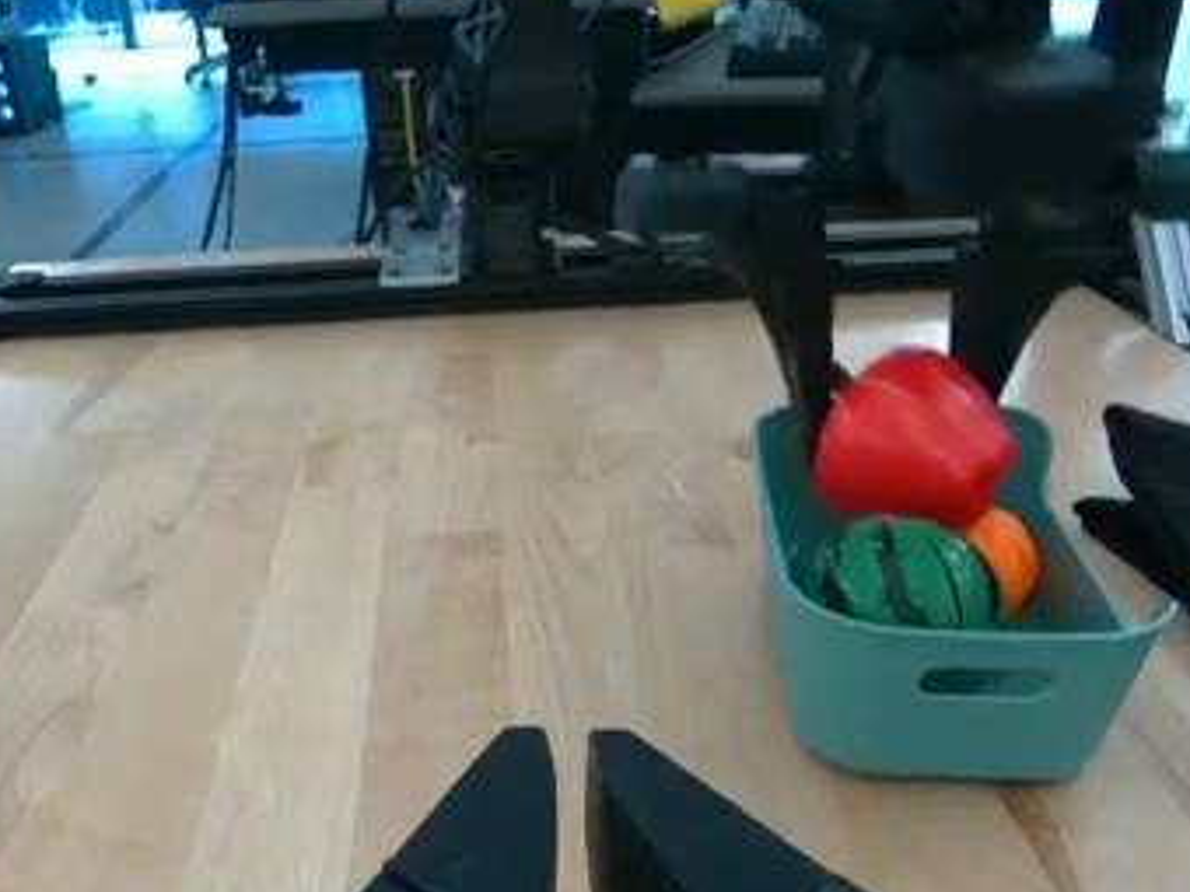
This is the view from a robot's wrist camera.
need width of the round red toy fruit at pixel x=918, y=442
=> Approximately 5.5 cm.
